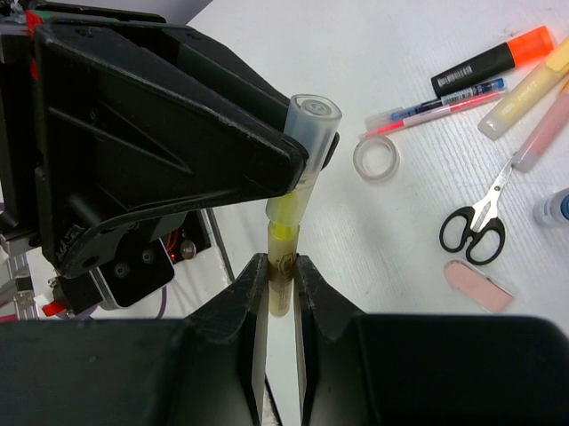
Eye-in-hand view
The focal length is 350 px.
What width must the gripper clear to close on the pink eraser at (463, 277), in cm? About 2.4 centimeters
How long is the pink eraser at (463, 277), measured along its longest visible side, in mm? About 65 millimeters
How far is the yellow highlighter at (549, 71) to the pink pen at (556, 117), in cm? About 4.4 centimeters
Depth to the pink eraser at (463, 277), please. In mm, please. About 328 millimeters
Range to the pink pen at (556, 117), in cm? About 31.4 centimeters
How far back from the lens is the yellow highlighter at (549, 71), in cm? About 31.9 centimeters
